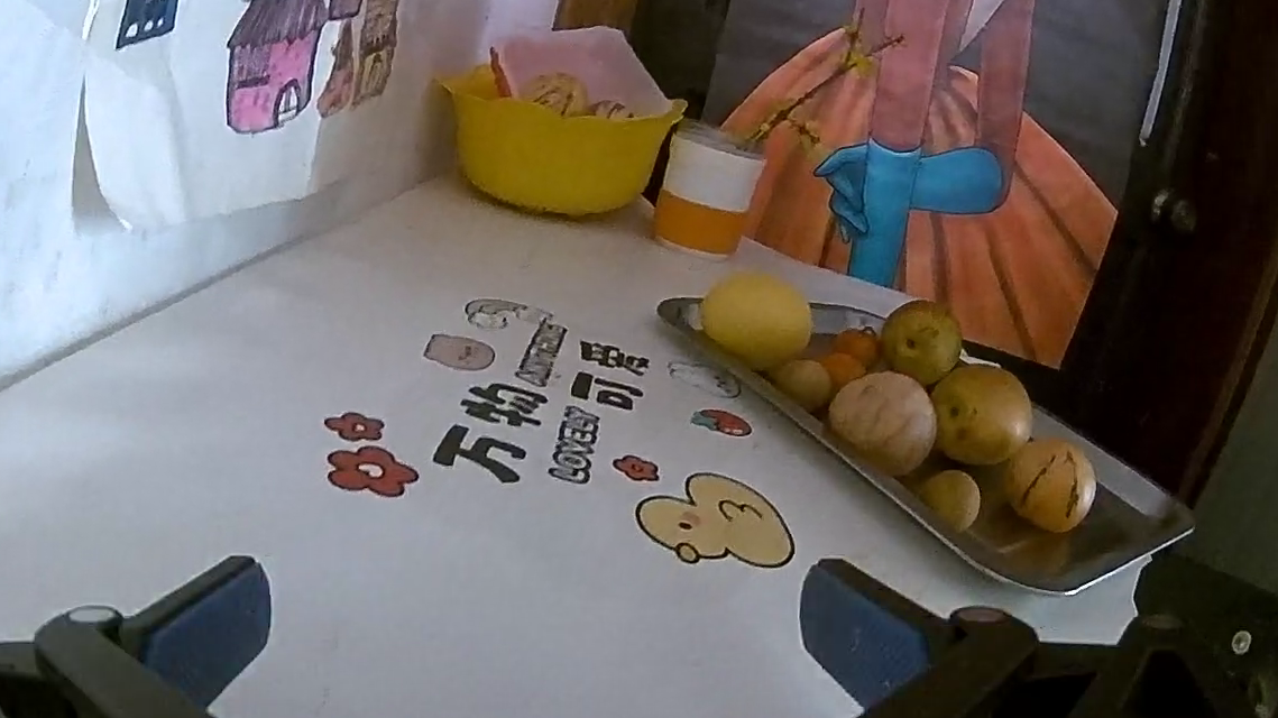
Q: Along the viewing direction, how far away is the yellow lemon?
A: 43.1 cm.
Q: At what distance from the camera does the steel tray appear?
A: 29.5 cm.
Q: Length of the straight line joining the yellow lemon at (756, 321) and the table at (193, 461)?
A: 29.5 cm.
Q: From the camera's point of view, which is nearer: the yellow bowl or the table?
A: The table.
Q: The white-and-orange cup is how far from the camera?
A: 66.6 cm.
